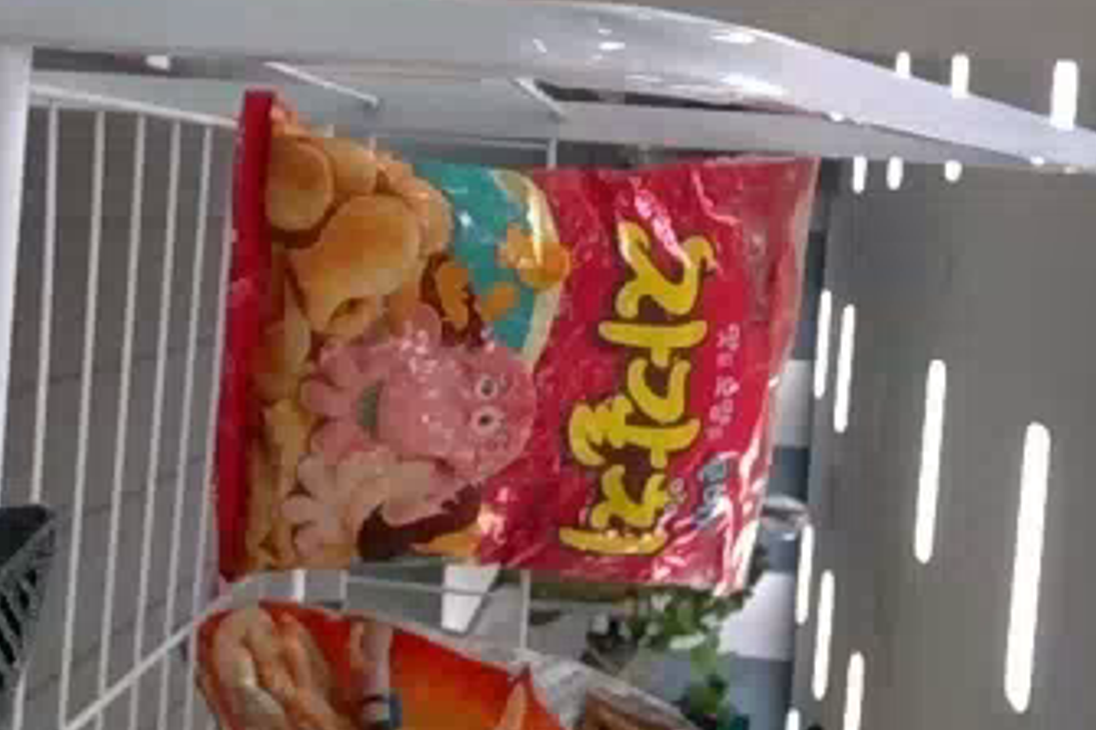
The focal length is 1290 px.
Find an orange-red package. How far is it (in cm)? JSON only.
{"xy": [489, 365], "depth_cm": 43.9}
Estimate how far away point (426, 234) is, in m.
0.428
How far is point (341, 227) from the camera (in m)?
0.424
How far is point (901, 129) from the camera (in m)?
0.345
